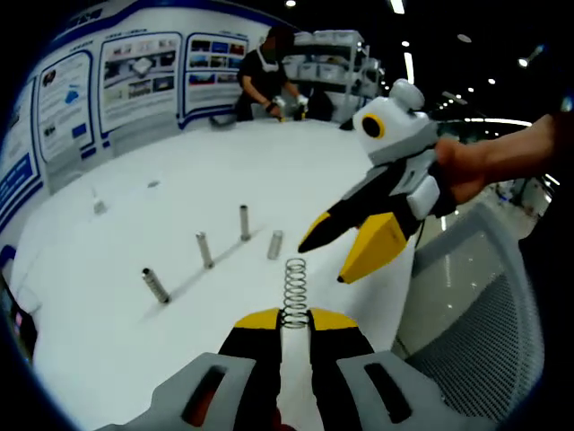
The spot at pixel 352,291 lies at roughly 23 centimetres from the camera.
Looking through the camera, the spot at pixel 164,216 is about 31 centimetres away.
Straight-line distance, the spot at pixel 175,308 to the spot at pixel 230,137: 81 centimetres.
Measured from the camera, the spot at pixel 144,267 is 22 centimetres away.
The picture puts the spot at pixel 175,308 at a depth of 18 centimetres.
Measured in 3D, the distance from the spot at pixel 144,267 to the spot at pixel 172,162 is 45 centimetres.
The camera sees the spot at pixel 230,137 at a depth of 81 centimetres.
